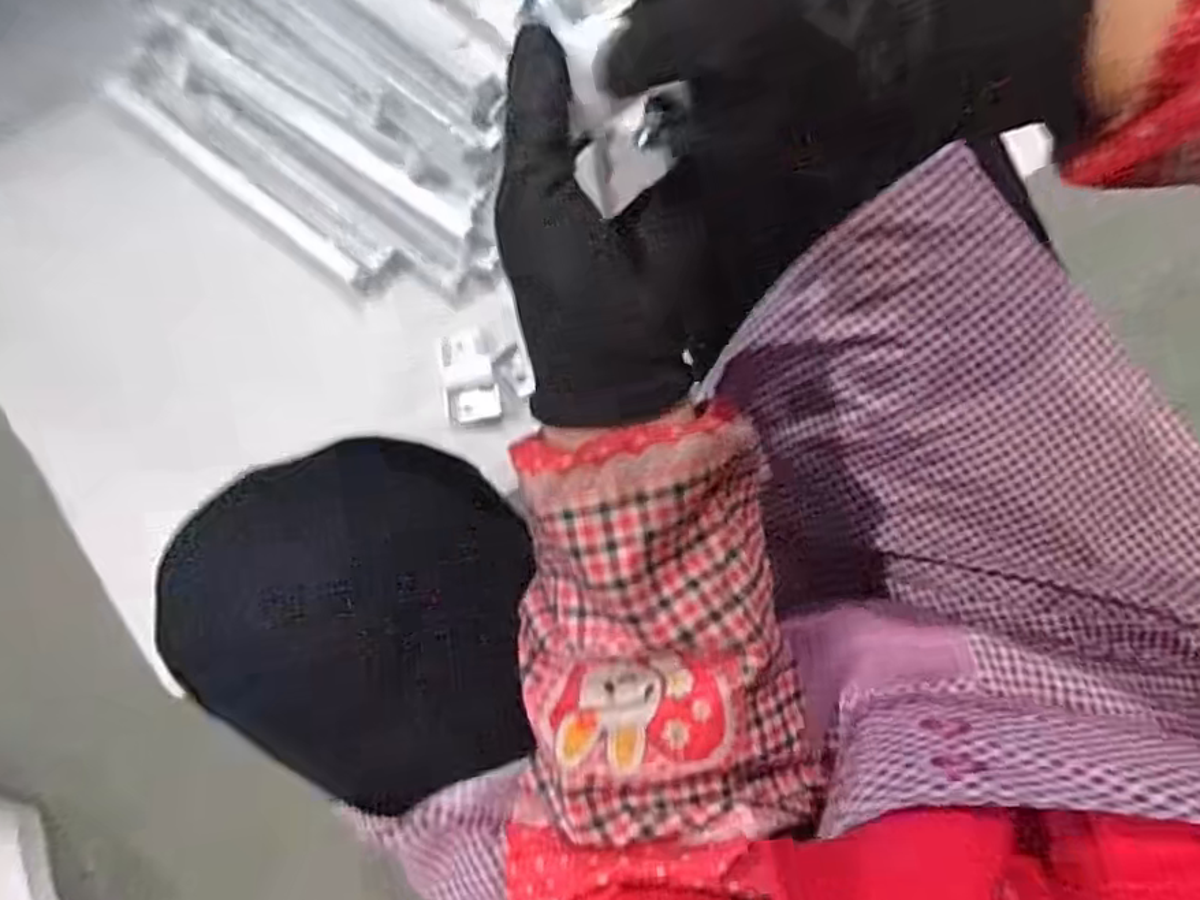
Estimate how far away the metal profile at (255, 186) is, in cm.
76.9
